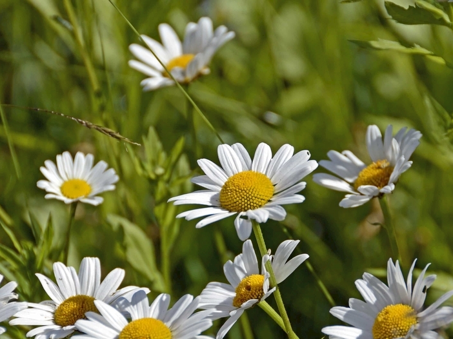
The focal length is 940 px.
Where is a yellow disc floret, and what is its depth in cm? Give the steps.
Pixel: (246, 191)
Endpoints: (220, 199), (272, 184)
Span in the image = √((272 - 220)² + (199 - 184)²) = 54 px
Real span ≈ 1.8 cm
Depth = focal length × real span / span in the image = 940 × 1.8 / 54 = 31.3 cm
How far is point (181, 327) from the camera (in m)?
0.304
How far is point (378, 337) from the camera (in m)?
0.302
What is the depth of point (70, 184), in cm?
40.2
